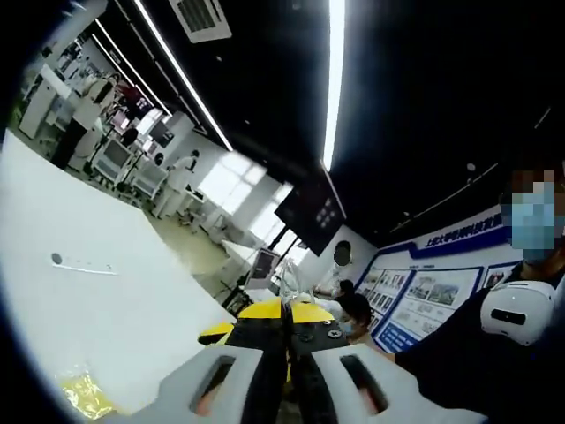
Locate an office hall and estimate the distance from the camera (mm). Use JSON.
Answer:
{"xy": [159, 168], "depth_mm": 2465}

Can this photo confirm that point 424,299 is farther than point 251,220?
No

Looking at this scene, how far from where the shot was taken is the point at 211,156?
225.75 inches

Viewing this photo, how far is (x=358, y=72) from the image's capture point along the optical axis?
1433mm

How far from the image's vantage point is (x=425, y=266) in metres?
1.824

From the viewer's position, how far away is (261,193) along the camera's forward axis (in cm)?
529.7

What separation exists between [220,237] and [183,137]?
12.934ft

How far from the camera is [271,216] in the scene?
5065 millimetres

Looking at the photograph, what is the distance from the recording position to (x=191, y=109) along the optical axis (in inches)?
185.68

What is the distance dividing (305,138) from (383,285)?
9.630 feet

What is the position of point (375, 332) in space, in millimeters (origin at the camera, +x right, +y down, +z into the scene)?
(1160, 1555, 1850)

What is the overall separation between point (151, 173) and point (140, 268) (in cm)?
264.5

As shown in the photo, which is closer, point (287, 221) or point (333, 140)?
point (287, 221)

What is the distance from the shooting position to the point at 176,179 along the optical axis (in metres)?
3.097

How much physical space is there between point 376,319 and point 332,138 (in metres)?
2.536

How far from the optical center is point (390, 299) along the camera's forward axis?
213.5 cm

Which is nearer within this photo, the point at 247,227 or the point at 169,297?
the point at 169,297

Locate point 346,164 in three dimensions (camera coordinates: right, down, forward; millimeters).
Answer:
(1017, -801, 2965)
